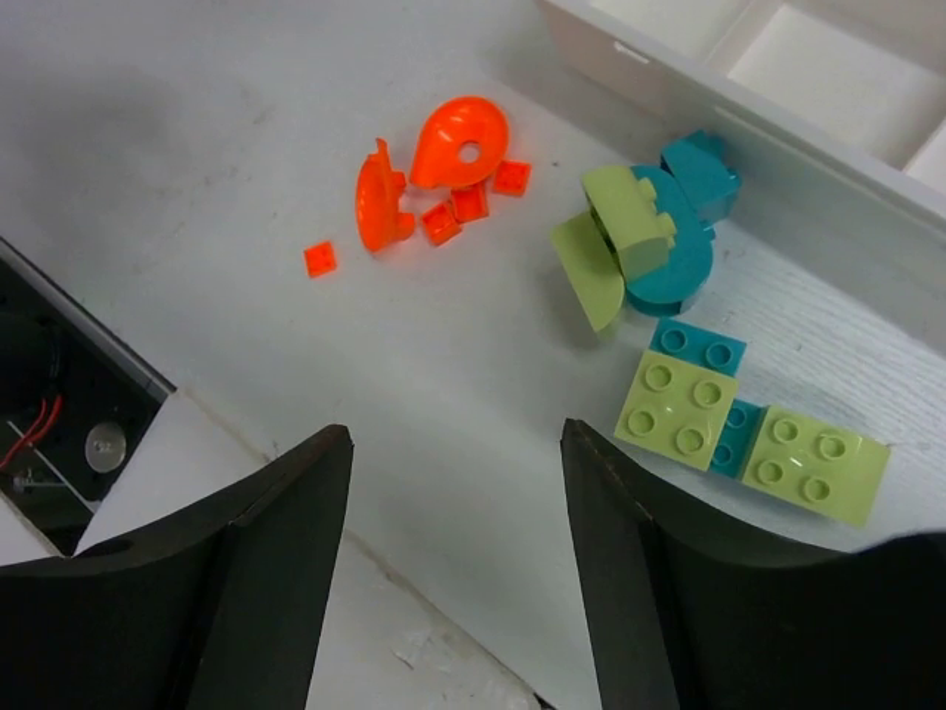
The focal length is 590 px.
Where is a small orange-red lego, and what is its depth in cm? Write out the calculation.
Location: (386, 225)
Edges: (370, 154), (391, 243)
Size in the image = sqrt((391 - 370)^2 + (243 - 154)^2) = 91 px
Actual size: about 4.6 cm
Distance from the camera = focal length * actual size / size in the image = 590 * 4.6 / 91 = 29.8 cm
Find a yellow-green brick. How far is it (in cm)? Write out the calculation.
Location: (677, 403)
Edges: (630, 391), (723, 426)
Size in the image = sqrt((723 - 630)^2 + (426 - 391)^2) = 99 px
Actual size: about 3.5 cm
Distance from the camera = focal length * actual size / size in the image = 590 * 3.5 / 99 = 20.9 cm
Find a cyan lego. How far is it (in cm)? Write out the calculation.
Location: (698, 346)
Edges: (655, 332), (740, 359)
Size in the image = sqrt((740 - 655)^2 + (359 - 332)^2) = 89 px
Actual size: about 3.2 cm
Distance from the camera = focal length * actual size / size in the image = 590 * 3.2 / 89 = 21.2 cm
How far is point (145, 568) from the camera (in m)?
0.060
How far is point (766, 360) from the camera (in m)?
0.253
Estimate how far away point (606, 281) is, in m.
0.230
